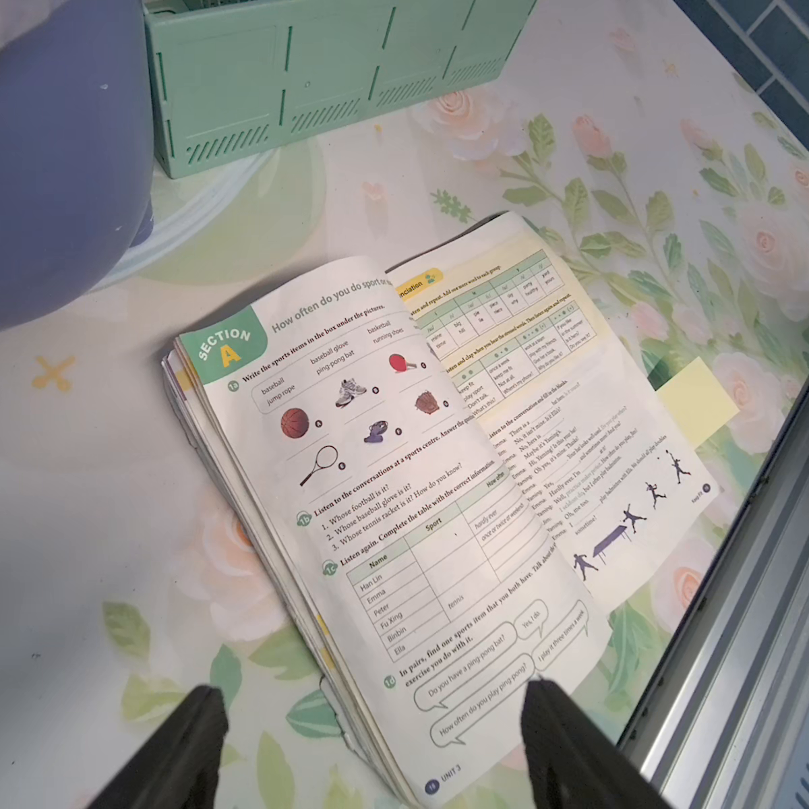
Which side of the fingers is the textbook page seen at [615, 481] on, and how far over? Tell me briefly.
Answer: Maybe 16.4 centimetres to the right.
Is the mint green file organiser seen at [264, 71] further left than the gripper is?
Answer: Yes.
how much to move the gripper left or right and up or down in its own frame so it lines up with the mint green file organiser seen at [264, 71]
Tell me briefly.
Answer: Shift 6.7 centimetres to the left and 13.7 centimetres up.
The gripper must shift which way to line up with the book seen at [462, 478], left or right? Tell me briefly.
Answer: The answer is right.
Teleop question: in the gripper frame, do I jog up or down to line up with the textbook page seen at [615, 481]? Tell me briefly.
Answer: Go down.
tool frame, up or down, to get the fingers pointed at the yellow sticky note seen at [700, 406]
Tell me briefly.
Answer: You'd move down.
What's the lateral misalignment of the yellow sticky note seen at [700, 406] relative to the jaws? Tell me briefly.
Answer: Best guess: 25.4 centimetres to the right.
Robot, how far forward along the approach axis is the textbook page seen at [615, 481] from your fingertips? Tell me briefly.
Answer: About 20.0 centimetres, forward only.
